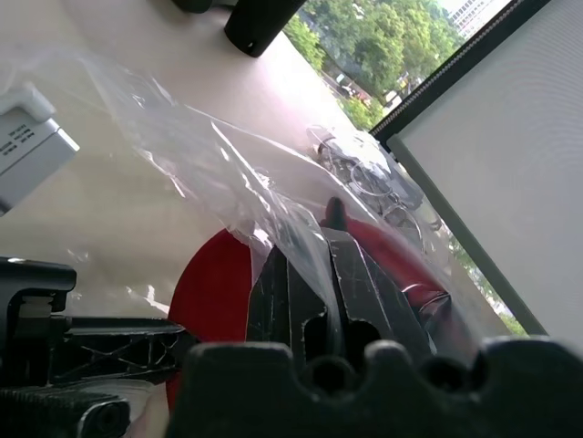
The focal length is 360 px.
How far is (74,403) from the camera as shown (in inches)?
3.20

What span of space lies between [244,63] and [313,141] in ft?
0.435

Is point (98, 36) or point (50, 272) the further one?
point (98, 36)

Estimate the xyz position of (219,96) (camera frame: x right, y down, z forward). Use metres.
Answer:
(-0.072, -0.123, 0.372)

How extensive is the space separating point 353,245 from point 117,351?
0.342 ft

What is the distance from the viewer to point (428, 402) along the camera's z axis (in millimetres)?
49

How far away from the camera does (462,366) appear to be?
5.6 centimetres

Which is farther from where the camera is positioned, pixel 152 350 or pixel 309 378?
pixel 152 350

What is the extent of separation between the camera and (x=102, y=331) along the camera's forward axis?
0.131 m

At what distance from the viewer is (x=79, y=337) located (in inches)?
4.90

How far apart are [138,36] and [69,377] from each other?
314 millimetres

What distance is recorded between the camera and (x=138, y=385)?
14.0 centimetres

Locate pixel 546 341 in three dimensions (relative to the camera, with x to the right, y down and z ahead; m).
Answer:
(0.038, 0.019, 0.053)

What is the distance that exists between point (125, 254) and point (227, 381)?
0.173 metres

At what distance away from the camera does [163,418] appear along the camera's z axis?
151 millimetres

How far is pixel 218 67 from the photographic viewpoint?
0.405 m

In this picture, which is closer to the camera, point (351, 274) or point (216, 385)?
point (216, 385)
